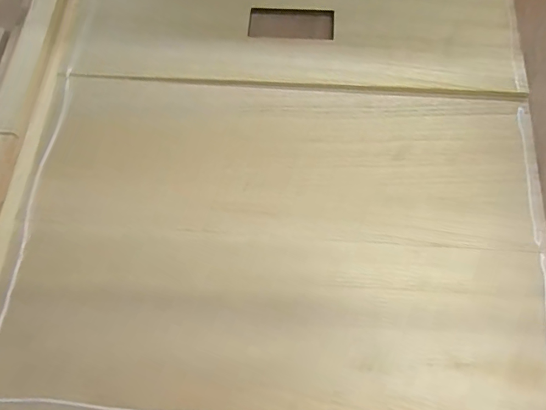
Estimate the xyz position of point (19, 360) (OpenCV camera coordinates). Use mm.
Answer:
(-197, 121, 330)

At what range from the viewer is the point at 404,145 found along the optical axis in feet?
1.249

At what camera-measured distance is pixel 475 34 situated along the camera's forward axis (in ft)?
1.365

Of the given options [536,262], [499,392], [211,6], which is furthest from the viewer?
[211,6]

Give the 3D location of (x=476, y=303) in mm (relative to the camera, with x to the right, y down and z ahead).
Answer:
(164, 79, 329)

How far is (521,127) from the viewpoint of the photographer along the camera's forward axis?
1.254 ft

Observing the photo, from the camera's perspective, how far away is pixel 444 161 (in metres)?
0.373

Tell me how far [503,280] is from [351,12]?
29.9cm

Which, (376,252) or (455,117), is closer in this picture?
(376,252)

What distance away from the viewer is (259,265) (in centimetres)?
35.8

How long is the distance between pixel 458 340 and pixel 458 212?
106 millimetres

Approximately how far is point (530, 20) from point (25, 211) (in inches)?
20.90

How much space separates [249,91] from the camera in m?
0.406

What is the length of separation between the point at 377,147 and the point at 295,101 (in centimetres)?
8.9

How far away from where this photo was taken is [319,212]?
0.365 metres

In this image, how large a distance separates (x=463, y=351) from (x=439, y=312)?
0.107ft

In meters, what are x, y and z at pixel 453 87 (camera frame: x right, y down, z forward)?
(0.175, -0.113, 0.400)

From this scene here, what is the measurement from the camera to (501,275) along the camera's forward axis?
337 mm

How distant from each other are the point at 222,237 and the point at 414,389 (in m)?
0.195

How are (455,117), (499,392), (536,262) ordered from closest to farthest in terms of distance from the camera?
(499,392), (536,262), (455,117)

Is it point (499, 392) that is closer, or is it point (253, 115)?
point (499, 392)

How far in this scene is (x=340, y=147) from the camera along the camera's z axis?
0.381 m

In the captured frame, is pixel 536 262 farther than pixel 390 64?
No
